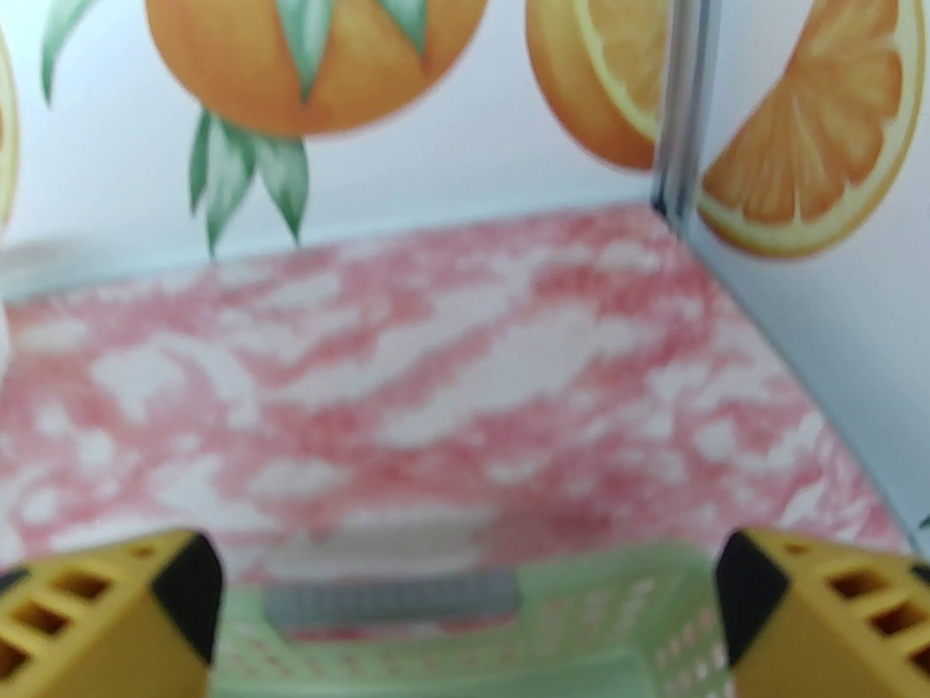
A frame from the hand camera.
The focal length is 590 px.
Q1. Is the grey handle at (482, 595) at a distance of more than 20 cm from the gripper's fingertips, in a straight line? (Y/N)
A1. N

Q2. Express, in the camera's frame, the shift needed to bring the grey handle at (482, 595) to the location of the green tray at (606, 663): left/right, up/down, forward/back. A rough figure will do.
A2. 5 cm right; 7 cm down; 4 cm forward

